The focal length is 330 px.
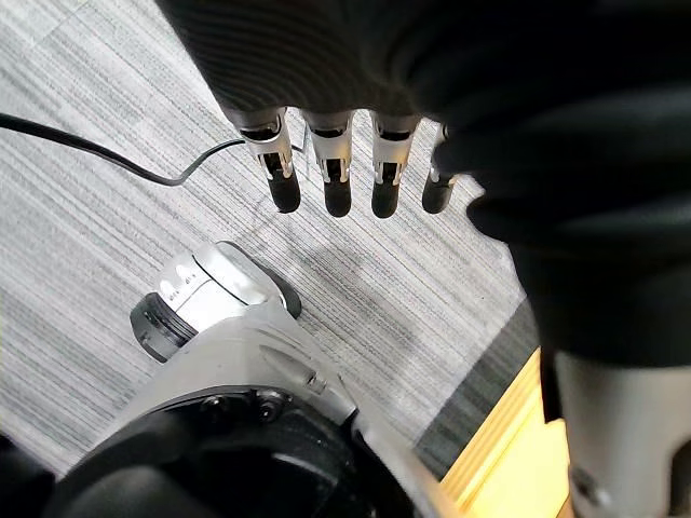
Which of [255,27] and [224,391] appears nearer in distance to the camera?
[255,27]

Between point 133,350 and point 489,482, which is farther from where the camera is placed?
point 133,350

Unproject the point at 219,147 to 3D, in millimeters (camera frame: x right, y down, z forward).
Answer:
(-219, -197, 526)

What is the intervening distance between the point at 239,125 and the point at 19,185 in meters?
0.577

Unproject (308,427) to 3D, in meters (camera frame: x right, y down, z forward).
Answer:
(-0.017, 0.057, 0.118)

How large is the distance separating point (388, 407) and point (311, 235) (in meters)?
0.343

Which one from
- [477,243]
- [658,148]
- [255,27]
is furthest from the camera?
[477,243]

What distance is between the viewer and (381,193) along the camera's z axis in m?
0.179

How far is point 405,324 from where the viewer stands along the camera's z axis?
0.606 metres

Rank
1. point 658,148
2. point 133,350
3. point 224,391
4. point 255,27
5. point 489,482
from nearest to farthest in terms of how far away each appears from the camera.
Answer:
point 658,148 → point 255,27 → point 224,391 → point 489,482 → point 133,350

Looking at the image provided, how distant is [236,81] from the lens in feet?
0.266

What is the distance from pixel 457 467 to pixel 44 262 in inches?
26.14

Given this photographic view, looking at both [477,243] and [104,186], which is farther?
[477,243]

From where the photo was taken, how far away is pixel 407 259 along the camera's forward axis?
0.605 m

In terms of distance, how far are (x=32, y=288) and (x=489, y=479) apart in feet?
2.282

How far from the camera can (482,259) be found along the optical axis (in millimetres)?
640

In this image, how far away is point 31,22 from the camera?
46.6cm

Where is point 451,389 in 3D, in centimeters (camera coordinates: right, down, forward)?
(18.5, 23.0, 63.0)

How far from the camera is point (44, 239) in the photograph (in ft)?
1.565

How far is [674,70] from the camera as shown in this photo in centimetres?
3.8

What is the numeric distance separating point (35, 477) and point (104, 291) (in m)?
0.419

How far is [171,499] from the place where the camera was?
0.076m

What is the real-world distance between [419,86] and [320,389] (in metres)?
0.121
